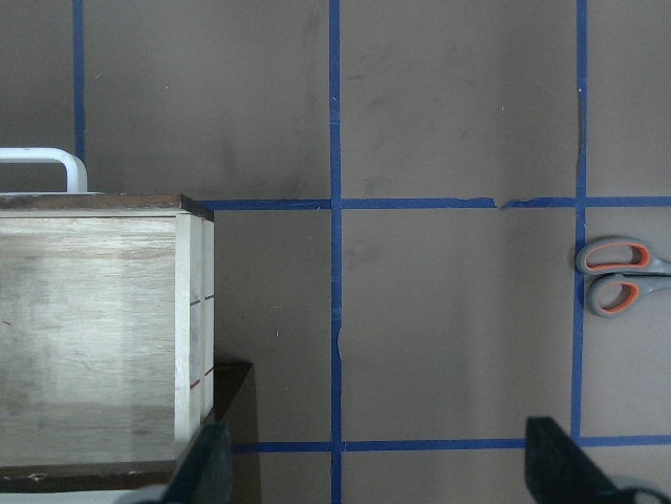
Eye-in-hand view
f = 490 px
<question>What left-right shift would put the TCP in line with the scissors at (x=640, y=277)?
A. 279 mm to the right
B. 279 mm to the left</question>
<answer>A.</answer>
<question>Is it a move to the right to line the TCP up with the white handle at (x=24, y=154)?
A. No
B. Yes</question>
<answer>A.</answer>
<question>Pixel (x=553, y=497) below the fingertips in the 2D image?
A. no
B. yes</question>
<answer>B.</answer>
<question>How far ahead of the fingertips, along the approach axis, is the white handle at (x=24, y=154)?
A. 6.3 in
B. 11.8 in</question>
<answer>A.</answer>
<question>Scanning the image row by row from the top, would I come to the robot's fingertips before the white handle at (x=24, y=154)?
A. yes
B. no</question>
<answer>B.</answer>
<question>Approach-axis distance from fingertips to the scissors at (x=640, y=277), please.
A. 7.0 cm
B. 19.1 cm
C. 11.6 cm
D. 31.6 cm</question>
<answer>D.</answer>
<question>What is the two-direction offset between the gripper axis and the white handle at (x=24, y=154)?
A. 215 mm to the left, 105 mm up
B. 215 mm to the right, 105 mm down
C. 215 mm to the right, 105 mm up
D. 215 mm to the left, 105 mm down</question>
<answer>A.</answer>
